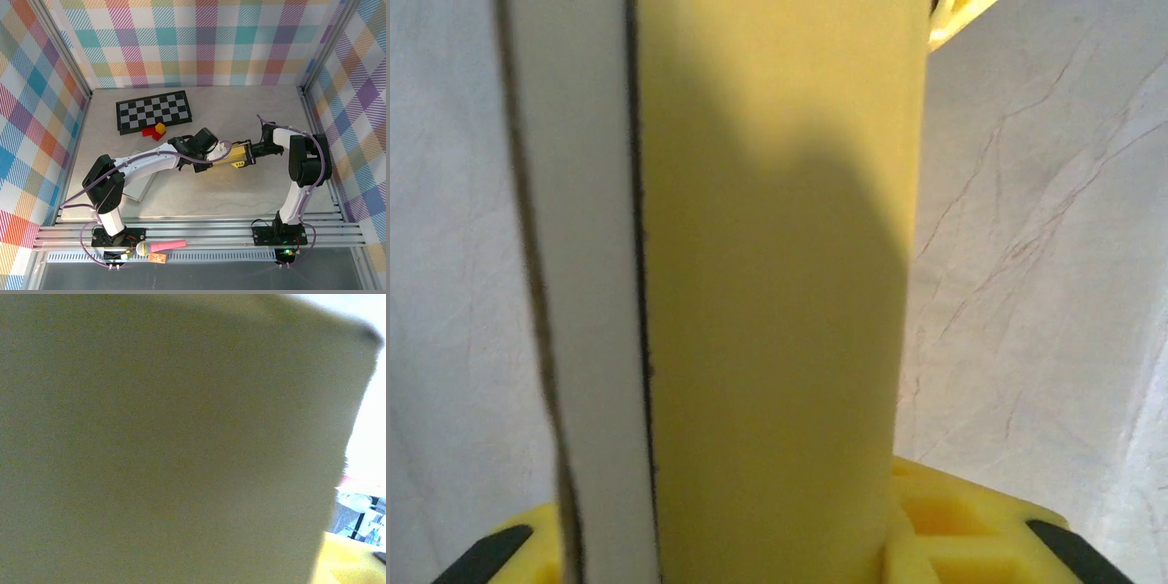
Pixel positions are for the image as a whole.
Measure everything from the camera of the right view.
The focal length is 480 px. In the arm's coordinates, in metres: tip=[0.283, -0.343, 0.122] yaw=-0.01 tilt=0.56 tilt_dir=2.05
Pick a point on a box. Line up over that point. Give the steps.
Box: at (779, 304)
Spot straight below the gripper: (776, 474)
Error right in the picture ≈ 0.011 m
Error up in the picture ≈ 0.033 m
Picture right, in the arm's axes = (cos(yaw), sin(yaw)) = (cos(-0.01), sin(-0.01)) = (1.000, -0.010)
Picture up, in the arm's axes = (-sin(yaw), cos(yaw)) = (0.010, 1.000)
Move = error right × picture right + error up × picture up = 0.011 × (1.000, -0.010) + 0.033 × (0.010, 1.000) = (0.011, 0.033) m
New position = tip + move = (0.283, -0.343) + (0.011, 0.033) = (0.294, -0.310) m
Length of the move = √(0.011² + 0.033²) = 0.035 m
Already lined up (within 0.02 m)? 0.035 ≥ 0.02, so no
